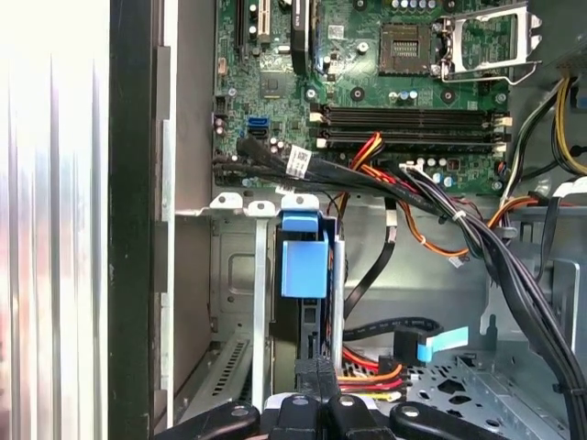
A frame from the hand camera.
Q: Any idea how far the surface at <371, 393> is from the green circuit board at <367, 73>?
A: 24.4 centimetres B: 43.7 centimetres
A: A
Q: Could you figure out which of the surface at <133, 30> and the green circuit board at <367, 73> is farther away?
A: the green circuit board at <367, 73> B: the surface at <133, 30>
A: A
Q: Estimate the camera's range to the surface at <285, 60>.
A: 30.4 centimetres B: 65.5 centimetres
A: A
